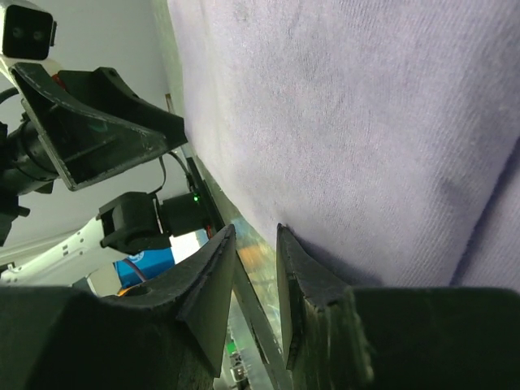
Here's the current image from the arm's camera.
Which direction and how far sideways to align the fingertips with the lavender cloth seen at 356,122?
Probably 0.027 metres right.

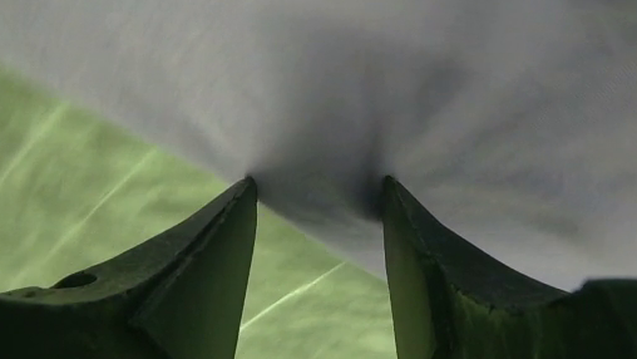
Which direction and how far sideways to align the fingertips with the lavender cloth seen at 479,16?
Probably 0.039 metres right.

